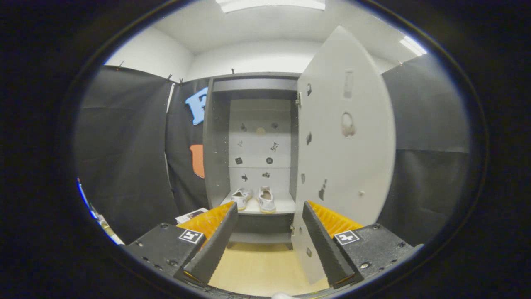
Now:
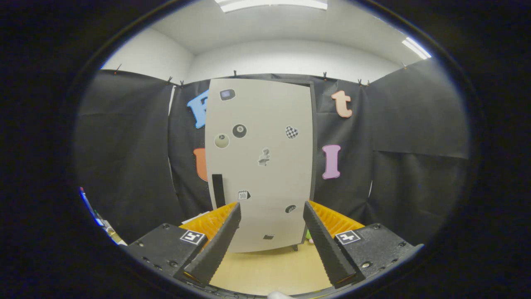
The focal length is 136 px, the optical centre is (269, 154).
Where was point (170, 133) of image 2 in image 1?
[168, 127]
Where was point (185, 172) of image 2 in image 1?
[183, 171]
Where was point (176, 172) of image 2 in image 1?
[174, 171]
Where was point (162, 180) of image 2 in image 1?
[157, 180]
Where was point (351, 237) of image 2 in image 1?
on the gripper
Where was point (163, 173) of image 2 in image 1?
[158, 172]
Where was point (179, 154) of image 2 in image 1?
[178, 150]
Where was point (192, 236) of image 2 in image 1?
on the gripper
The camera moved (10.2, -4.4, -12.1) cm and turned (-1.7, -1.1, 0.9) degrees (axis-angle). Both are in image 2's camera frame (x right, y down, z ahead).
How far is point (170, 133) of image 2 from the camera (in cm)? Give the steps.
Match in image 1: (168, 127)
Lens distortion: too large to triangulate
Depth ~ 97.6 cm
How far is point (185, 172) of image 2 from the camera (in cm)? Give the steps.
Match in image 1: (183, 171)
Lens distortion: too large to triangulate
Depth ~ 100.9 cm
